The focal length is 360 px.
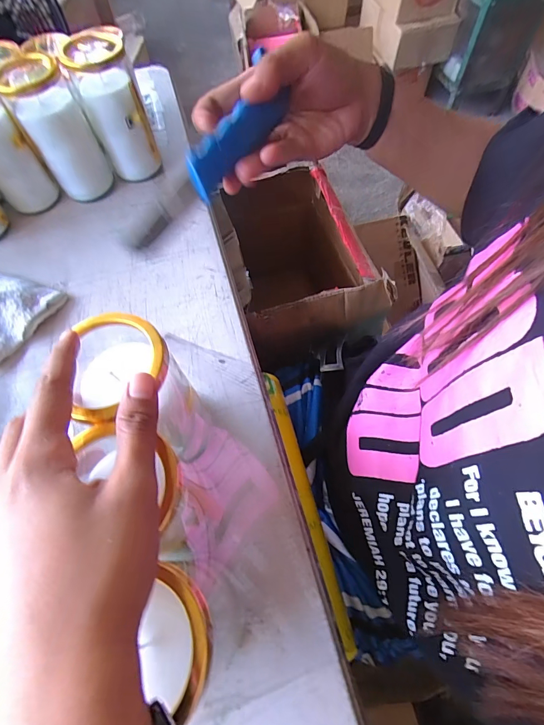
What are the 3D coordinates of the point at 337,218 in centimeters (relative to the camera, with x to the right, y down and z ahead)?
(10.7, -23.4, 58.3)

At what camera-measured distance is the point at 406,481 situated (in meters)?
0.296

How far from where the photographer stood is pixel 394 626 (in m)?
0.361

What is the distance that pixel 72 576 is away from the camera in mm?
123

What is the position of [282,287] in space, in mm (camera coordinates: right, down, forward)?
(29, -214, 1019)

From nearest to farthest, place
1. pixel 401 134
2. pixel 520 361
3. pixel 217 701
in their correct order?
pixel 520 361 < pixel 217 701 < pixel 401 134

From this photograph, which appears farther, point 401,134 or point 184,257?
point 184,257

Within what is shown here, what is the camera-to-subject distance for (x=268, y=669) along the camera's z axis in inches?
9.81

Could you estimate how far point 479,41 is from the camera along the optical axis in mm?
1476

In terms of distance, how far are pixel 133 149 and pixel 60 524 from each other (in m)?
0.474

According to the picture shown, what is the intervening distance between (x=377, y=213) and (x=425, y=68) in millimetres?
796

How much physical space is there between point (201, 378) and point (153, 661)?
224mm

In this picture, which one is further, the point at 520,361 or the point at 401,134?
the point at 401,134

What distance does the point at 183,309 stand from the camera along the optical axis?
0.394m

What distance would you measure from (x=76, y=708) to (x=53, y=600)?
0.100 feet

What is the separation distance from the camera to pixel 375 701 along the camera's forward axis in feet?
1.731

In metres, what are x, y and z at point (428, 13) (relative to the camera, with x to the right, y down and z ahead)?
(0.647, -1.443, 1.482)

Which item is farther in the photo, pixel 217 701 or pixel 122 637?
pixel 217 701

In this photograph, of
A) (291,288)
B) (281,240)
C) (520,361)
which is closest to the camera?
(520,361)

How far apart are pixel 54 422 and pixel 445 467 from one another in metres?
0.223

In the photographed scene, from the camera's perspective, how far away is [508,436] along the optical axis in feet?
0.605

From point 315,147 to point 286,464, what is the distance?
0.876 feet

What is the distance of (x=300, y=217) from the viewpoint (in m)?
0.832
